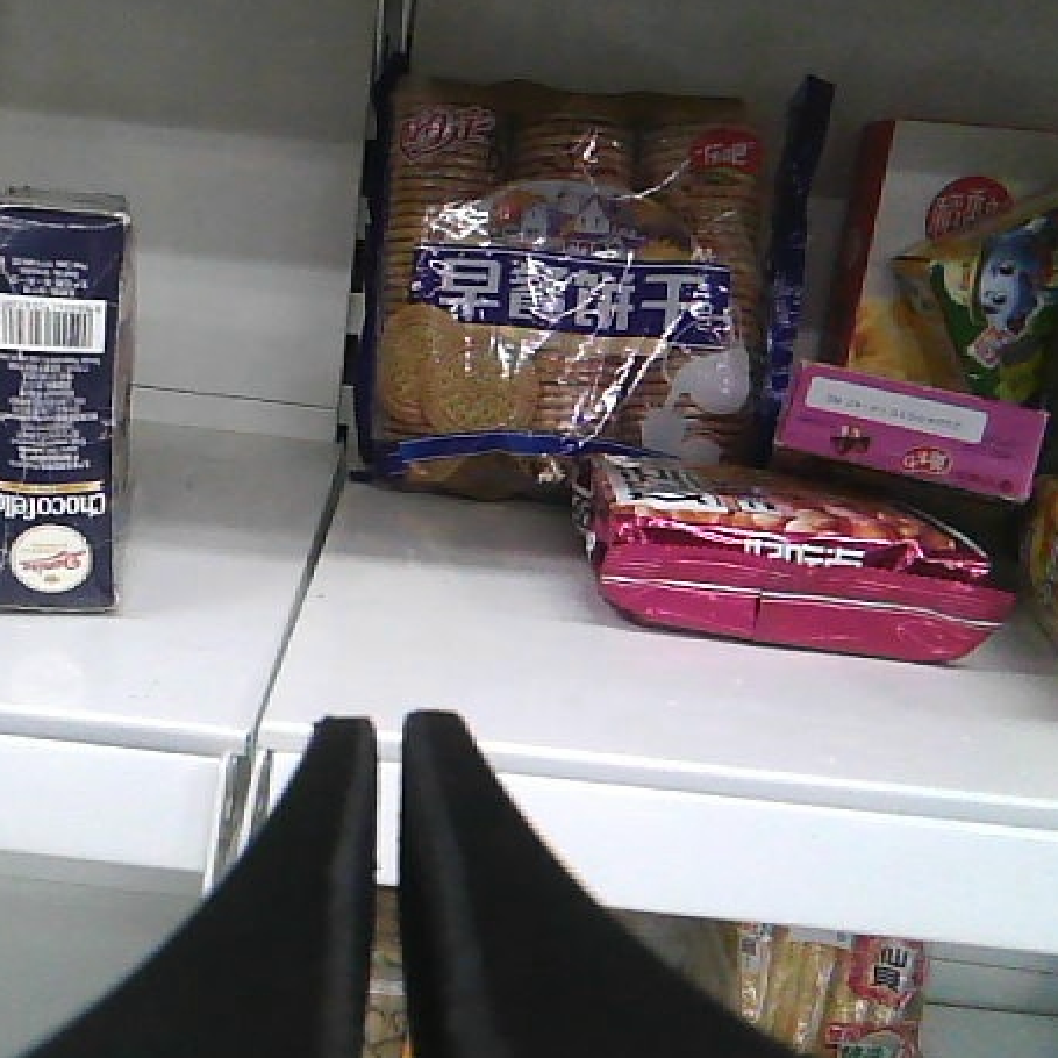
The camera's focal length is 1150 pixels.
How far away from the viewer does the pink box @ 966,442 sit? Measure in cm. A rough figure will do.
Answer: 41 cm.
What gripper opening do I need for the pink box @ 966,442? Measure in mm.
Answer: 32 mm.
